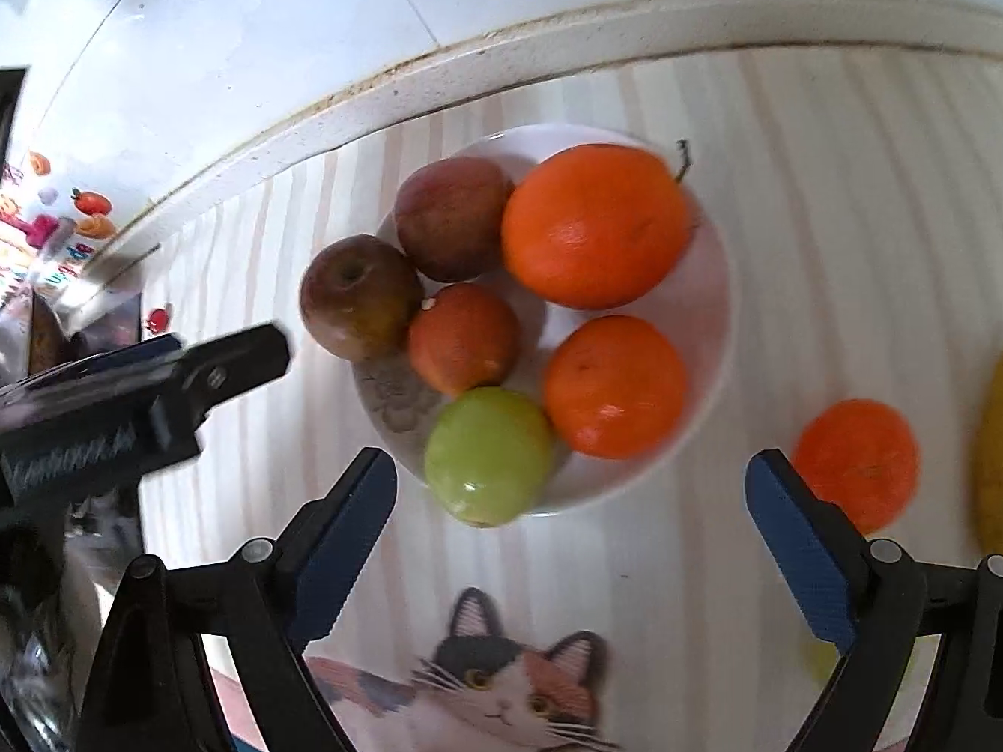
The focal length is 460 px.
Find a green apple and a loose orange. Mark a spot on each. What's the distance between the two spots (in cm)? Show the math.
Green apple: at (491, 454), depth ≈ 17.7 cm
Loose orange: at (860, 460), depth ≈ 16.1 cm
Gap across the image ≈ 15.4 cm
Depth gap = 17.7 - 16.1 = 1.6 cm
Total distance = √(gap across the image² + depth gap²) = √(15.4² + 1.6²) = 15.5 cm
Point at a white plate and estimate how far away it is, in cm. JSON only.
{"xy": [711, 296], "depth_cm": 21.3}
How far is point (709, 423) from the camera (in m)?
0.224
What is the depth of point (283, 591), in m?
0.061
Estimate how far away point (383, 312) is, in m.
0.205
